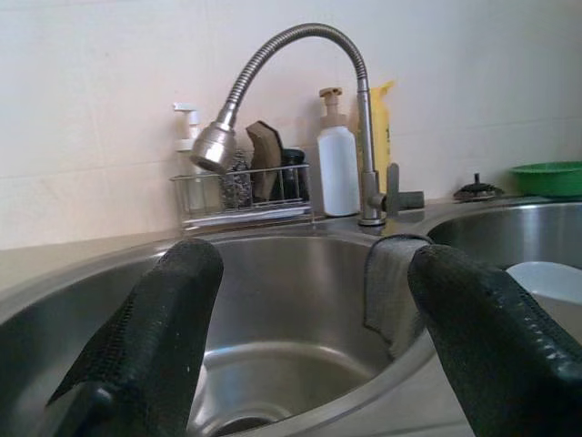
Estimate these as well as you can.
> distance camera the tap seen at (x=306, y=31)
41 centimeters
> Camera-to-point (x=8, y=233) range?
55 centimeters
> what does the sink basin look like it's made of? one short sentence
The sink basin looks like it's made of stainless steel.
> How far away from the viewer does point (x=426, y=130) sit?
60 centimeters
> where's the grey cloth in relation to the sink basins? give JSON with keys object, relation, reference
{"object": "grey cloth", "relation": "on", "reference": "divider between the two sink basins"}
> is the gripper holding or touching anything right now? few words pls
Nothing visible between the fingers
